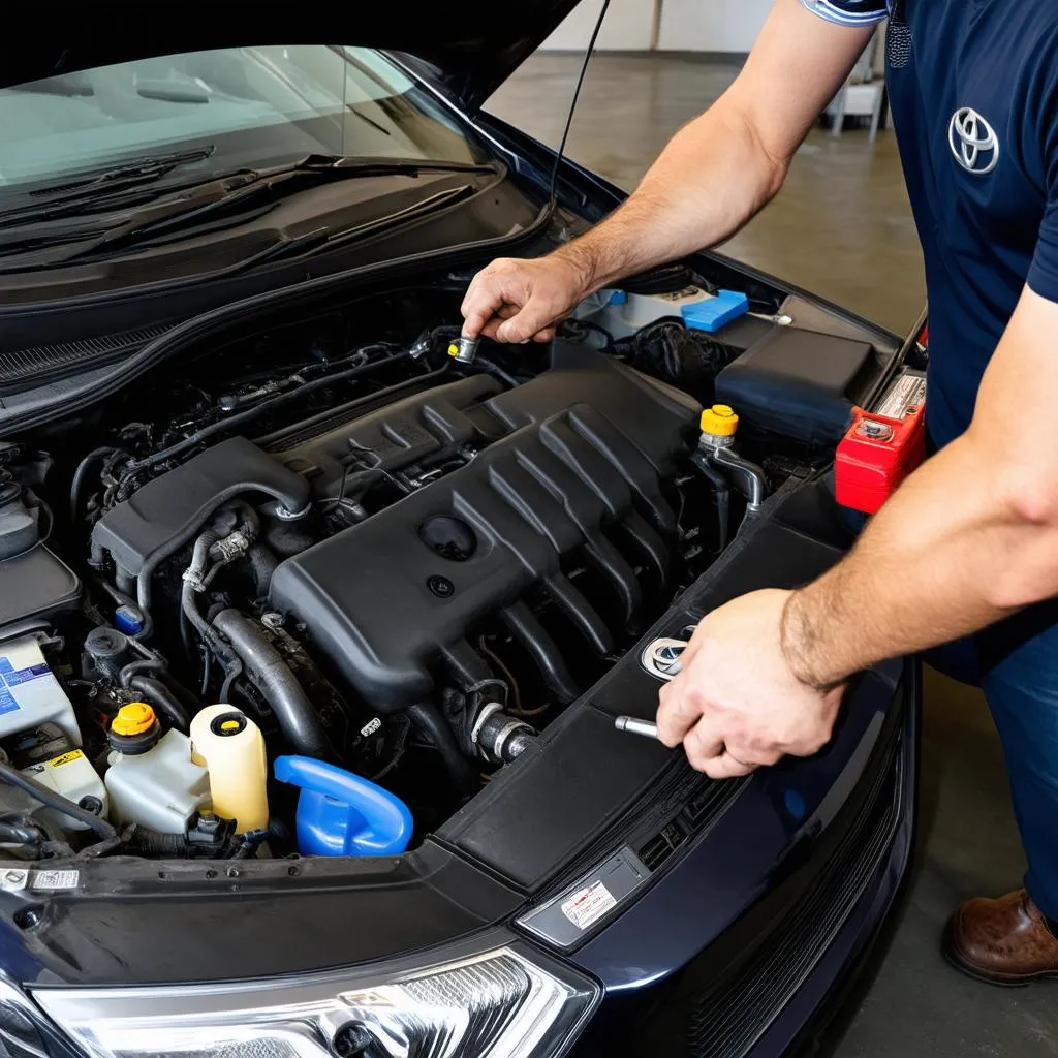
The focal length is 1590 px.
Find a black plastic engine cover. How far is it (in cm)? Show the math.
Pixel: (490, 524)
Opposite edges: (321, 648), (674, 391)
Size in the image = sqrt((674 - 321)**2 + (648 - 391)**2) = 437 px
Actual size ~ 47.4 cm
Distance from the camera = focal length * actual size / size in the image = 1590 * 47.4 / 437 = 172.5 cm
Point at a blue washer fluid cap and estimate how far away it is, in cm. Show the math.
Pixel: (344, 811)
Opposite edges: (275, 773), (406, 846)
Size in the image = sqrt((406 - 275)**2 + (846 - 773)**2) = 150 px
Actual size ~ 14.1 cm
Distance from the camera = focal length * actual size / size in the image = 1590 * 14.1 / 150 = 149.5 cm
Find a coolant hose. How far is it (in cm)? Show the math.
Pixel: (275, 684)
Opposite edges: (225, 610), (325, 759)
Size in the image = sqrt((325 - 225)**2 + (759 - 610)**2) = 179 px
Actual size ~ 17.5 cm
Distance from the camera = focal length * actual size / size in the image = 1590 * 17.5 / 179 = 155.4 cm
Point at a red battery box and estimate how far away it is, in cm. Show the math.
Pixel: (882, 444)
Opposite edges: (849, 507), (922, 371)
Size in the image = sqrt((922 - 849)**2 + (507 - 371)**2) = 154 px
Actual size ~ 17.2 cm
Distance from the camera = focal length * actual size / size in the image = 1590 * 17.2 / 154 = 177.6 cm
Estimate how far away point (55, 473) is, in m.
1.784
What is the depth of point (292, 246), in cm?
197.6
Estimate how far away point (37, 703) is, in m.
1.521
